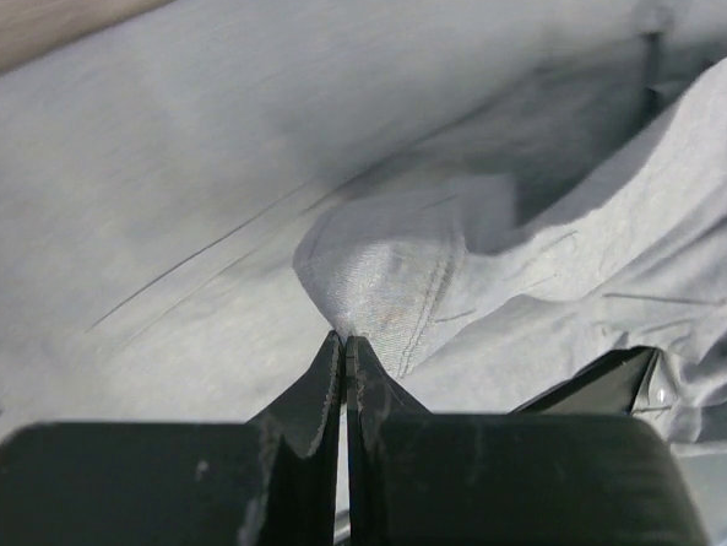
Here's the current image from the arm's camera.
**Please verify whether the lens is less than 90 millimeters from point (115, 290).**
no

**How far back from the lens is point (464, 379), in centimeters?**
about 33.7 centimeters

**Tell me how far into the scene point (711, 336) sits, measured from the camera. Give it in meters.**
about 0.379 meters

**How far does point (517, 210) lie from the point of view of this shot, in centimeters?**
about 27.6 centimeters

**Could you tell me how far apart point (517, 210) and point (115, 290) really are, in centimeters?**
about 21.5 centimeters

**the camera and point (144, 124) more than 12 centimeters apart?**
yes

